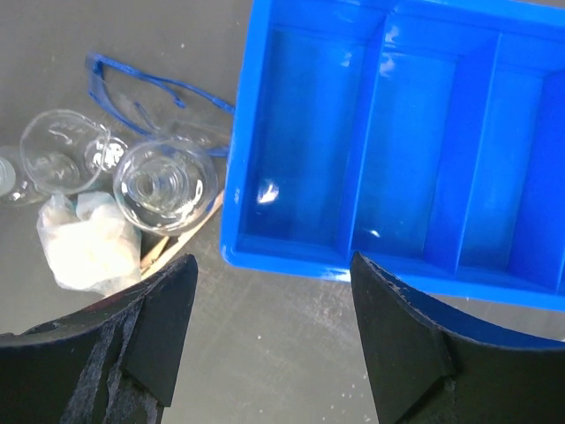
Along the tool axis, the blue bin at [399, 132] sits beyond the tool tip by 6.8in.
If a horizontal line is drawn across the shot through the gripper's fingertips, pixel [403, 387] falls below it.
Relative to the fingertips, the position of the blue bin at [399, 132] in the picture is higher.
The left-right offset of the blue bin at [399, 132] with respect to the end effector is 4.3in to the right.
